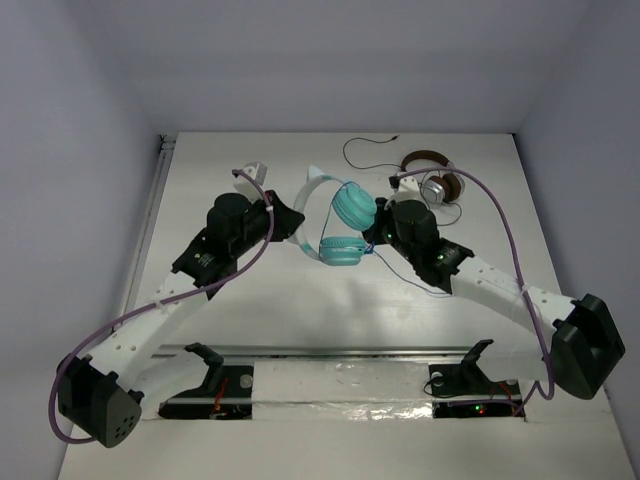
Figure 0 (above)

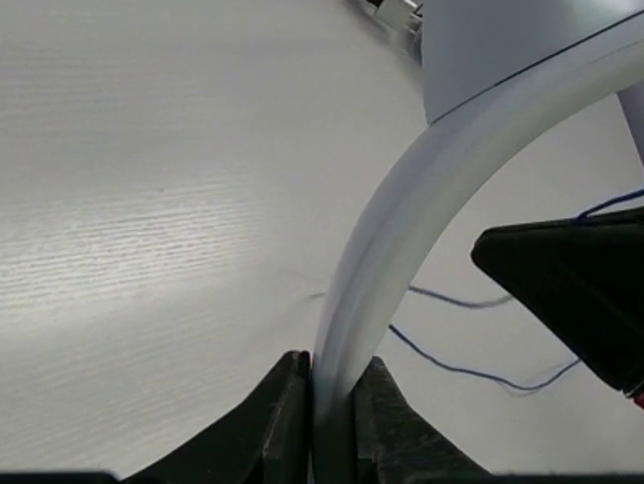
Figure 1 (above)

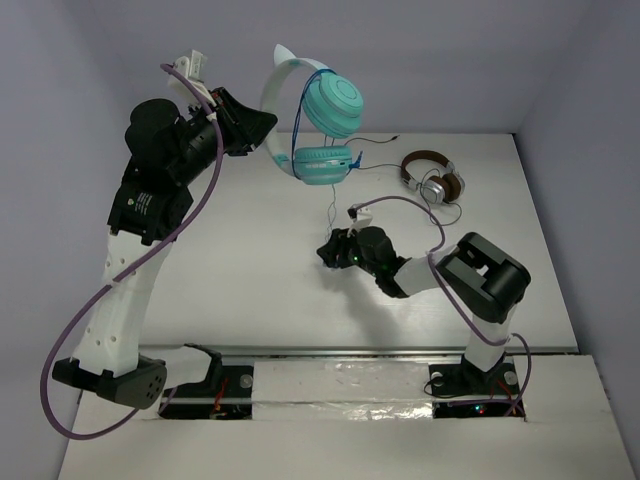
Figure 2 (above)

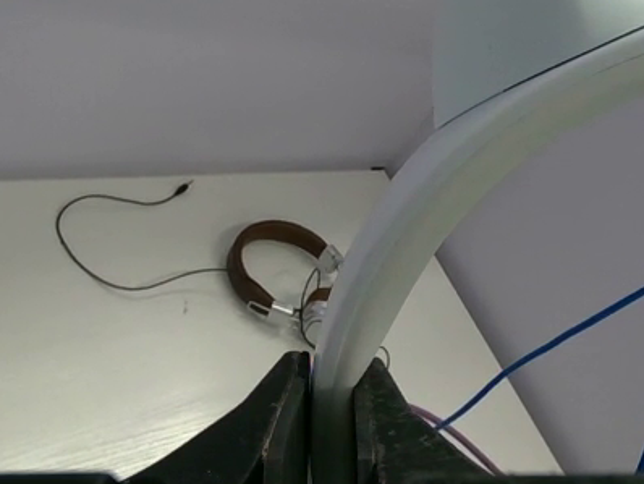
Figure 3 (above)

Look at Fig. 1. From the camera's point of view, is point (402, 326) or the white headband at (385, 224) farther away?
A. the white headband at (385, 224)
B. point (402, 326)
B
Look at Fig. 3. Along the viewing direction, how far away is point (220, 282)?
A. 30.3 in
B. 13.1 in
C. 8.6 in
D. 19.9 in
A
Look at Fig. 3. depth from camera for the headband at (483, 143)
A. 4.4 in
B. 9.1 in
A
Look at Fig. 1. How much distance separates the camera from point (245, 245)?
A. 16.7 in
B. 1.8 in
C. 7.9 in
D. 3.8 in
A
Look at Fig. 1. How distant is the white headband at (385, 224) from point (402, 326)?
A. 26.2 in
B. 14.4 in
B
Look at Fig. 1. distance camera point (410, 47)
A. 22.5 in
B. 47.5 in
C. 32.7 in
A
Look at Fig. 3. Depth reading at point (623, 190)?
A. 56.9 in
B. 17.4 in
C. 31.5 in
C
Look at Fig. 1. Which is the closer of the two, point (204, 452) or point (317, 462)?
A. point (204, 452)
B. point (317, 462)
A
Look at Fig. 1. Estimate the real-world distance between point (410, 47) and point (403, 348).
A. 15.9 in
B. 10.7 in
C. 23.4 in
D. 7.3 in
B
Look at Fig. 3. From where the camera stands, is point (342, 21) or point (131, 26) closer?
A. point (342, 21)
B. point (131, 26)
B
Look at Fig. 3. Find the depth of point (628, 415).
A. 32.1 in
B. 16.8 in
A
